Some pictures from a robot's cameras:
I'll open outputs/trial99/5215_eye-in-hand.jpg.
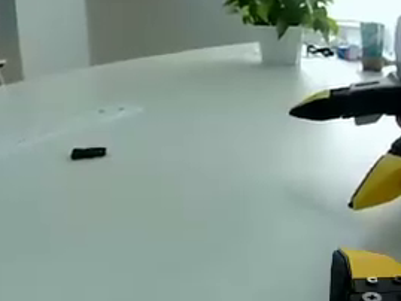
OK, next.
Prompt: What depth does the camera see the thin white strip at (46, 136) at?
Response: 42.5 centimetres

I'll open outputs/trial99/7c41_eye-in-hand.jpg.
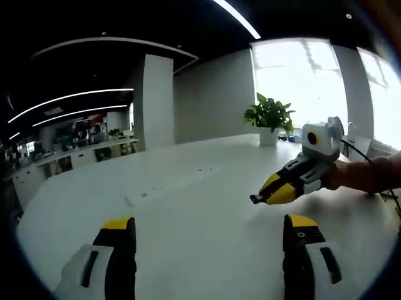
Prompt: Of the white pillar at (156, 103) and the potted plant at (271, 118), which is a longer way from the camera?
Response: The white pillar

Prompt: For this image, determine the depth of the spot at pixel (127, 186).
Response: 32.0 centimetres

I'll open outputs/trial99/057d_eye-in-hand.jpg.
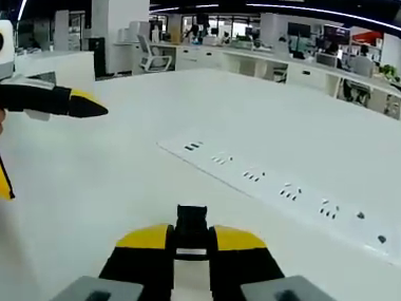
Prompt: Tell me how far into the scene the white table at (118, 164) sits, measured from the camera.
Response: 22.4 centimetres

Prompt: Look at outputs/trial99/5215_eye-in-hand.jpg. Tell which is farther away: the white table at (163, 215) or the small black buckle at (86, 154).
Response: The small black buckle

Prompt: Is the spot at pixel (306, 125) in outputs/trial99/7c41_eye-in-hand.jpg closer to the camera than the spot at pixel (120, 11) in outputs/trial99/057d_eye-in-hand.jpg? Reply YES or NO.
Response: YES

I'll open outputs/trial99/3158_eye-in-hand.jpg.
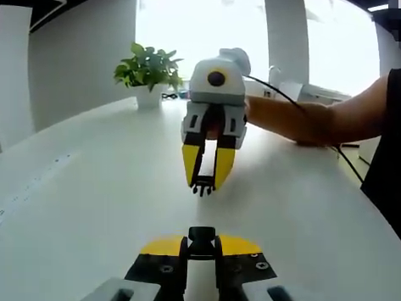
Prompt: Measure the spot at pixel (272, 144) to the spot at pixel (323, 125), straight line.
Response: 13.2 centimetres

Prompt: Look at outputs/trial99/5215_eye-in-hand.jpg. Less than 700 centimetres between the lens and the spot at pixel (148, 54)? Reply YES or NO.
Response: YES

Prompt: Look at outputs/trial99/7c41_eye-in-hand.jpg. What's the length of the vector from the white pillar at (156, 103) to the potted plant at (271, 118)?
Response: 223.4 centimetres

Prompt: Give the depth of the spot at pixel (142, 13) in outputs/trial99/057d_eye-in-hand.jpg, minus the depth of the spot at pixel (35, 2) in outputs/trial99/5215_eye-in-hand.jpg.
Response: 188.4 centimetres

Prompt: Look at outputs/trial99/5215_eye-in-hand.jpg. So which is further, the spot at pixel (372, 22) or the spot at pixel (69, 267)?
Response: The spot at pixel (372, 22)

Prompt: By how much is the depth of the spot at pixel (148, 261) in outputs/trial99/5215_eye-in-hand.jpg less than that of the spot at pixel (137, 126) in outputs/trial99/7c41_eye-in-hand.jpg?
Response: 220.3 centimetres

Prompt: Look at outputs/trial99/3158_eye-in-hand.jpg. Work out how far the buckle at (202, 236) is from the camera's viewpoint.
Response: 11.8 centimetres

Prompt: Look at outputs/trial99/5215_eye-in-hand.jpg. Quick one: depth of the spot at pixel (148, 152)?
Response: 37.3 centimetres

